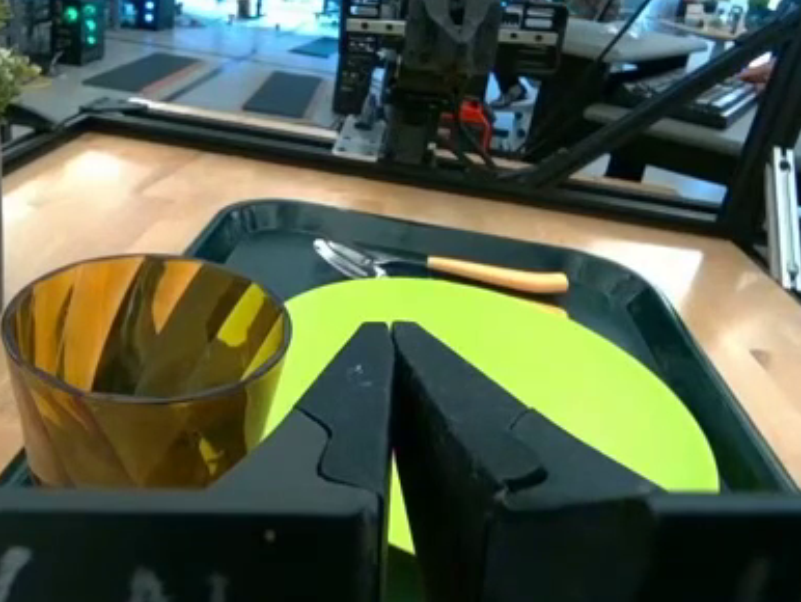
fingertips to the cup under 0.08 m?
No
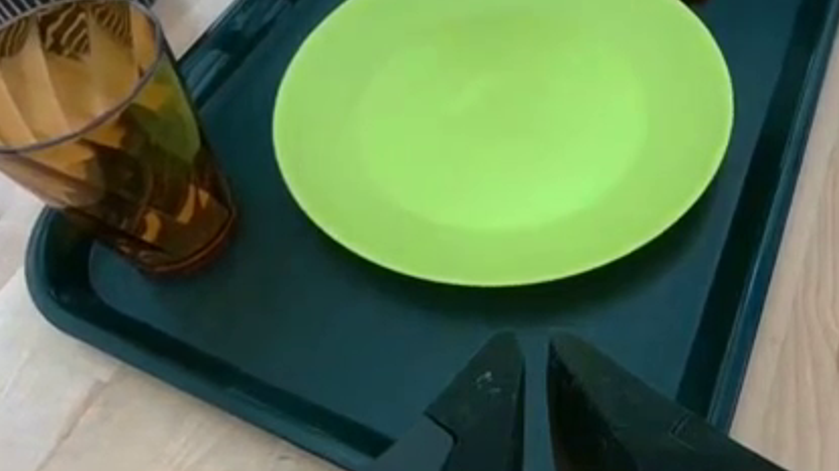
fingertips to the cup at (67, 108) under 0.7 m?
Yes
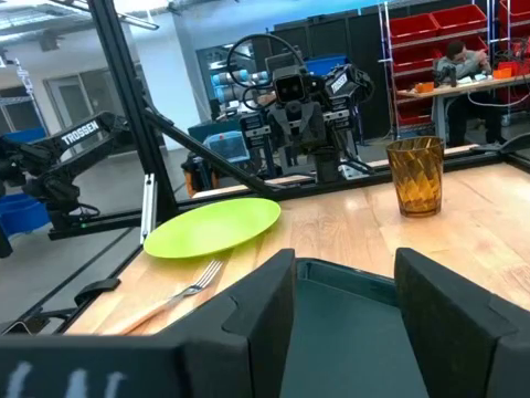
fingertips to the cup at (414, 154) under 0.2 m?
No
